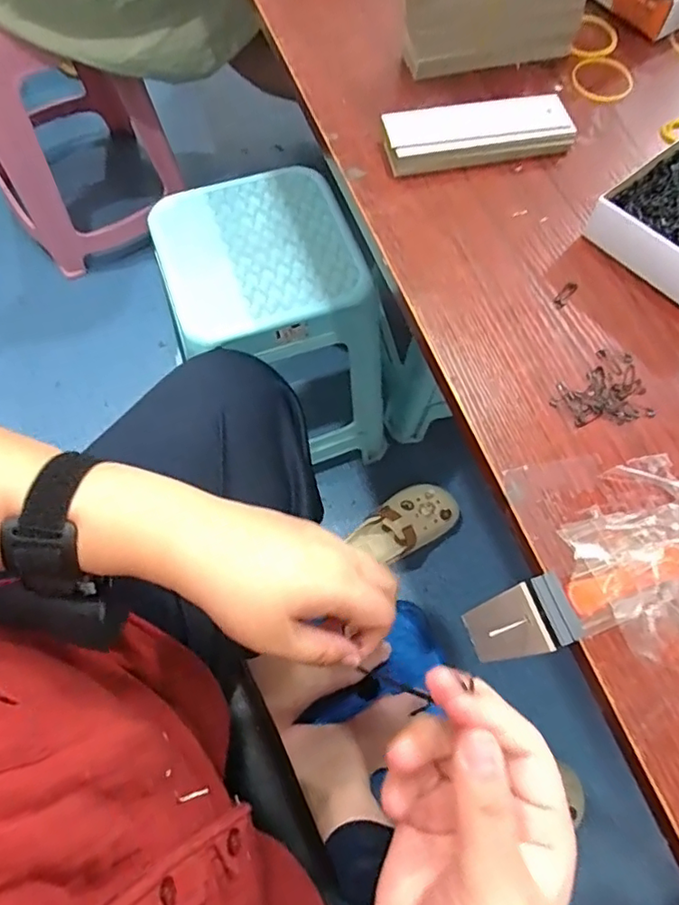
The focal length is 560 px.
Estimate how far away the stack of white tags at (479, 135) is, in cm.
37.8
